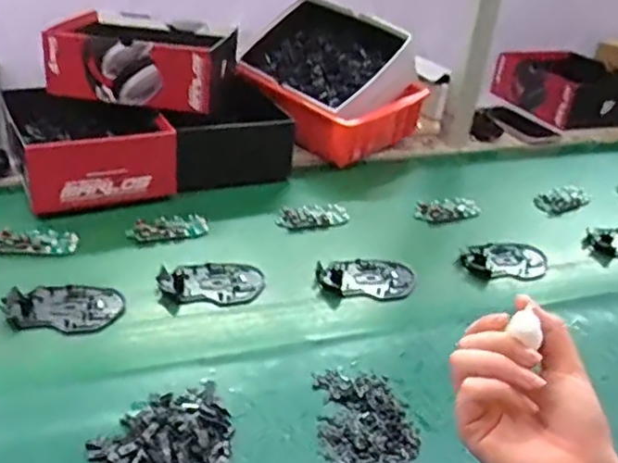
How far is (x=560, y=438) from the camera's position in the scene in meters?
0.39

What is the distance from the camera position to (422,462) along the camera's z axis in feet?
1.77

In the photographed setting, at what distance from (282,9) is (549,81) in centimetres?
52.9

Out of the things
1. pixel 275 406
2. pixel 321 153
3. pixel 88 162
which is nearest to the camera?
pixel 275 406

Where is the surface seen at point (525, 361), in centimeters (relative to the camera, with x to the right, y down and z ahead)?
(13.0, 7.8, 39.6)

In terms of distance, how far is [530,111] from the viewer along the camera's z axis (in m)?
1.37

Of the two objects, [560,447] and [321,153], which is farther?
[321,153]

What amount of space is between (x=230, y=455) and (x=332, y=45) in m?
0.74

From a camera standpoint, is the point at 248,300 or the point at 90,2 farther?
the point at 90,2

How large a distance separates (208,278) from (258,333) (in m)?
0.10

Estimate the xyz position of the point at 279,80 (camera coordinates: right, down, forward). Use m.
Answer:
(-0.048, -0.244, 1.038)

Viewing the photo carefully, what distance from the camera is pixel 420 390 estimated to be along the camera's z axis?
24.02 inches

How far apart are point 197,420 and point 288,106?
598mm

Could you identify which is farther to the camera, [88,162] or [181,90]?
[181,90]

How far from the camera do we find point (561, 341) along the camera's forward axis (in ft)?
1.36

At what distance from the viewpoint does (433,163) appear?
111.2cm

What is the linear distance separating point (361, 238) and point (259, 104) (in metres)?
0.32

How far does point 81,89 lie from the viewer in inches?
35.15

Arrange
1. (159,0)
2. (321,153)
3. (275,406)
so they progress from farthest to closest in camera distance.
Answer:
(159,0) > (321,153) > (275,406)

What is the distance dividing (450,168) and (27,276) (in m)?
0.77

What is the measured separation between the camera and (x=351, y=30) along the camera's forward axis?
41.45 inches

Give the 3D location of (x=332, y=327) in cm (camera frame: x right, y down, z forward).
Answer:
(2.4, 10.1, 68.1)

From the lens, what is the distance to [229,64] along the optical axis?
98.8cm
